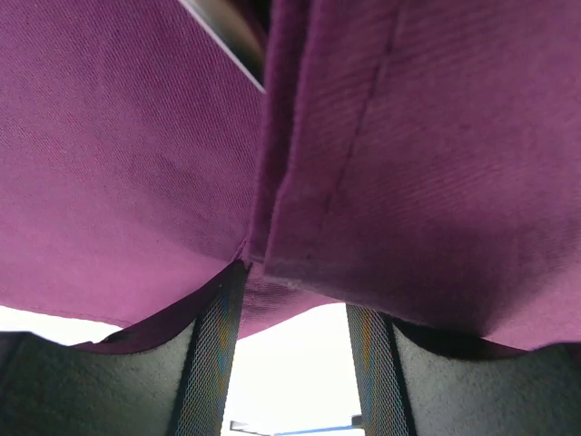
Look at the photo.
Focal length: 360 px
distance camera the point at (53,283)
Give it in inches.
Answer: about 6.6 in
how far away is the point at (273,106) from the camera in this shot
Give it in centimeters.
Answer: about 6.4 cm
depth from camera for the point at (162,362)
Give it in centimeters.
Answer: about 6.1 cm
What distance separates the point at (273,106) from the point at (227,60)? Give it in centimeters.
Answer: about 2.4 cm
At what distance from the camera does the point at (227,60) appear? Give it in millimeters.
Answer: about 78 mm
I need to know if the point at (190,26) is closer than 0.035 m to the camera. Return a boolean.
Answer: false
